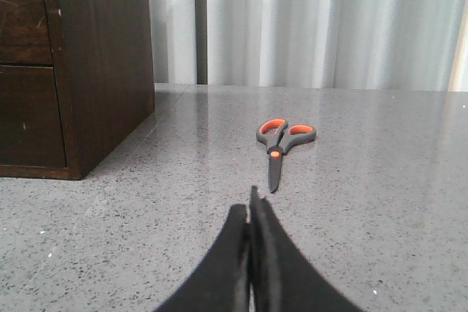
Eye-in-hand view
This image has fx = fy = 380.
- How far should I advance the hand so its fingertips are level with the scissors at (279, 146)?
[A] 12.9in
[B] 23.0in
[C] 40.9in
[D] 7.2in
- [A]
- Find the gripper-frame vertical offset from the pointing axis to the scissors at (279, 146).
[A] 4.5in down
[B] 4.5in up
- [A]
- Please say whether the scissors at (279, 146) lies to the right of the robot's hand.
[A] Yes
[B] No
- [A]
